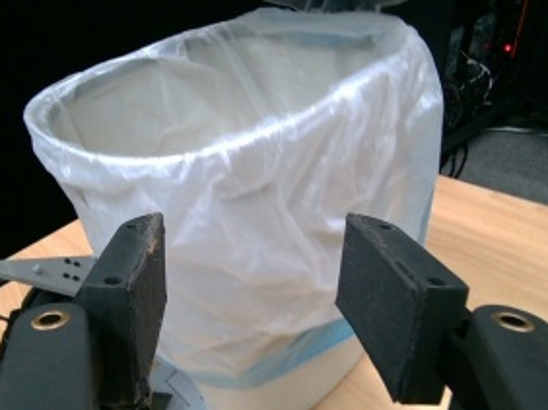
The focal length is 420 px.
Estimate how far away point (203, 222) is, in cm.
16.8
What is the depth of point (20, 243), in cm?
134.3
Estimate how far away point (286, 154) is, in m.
0.168
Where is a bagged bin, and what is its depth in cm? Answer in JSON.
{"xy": [245, 195], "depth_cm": 16.9}
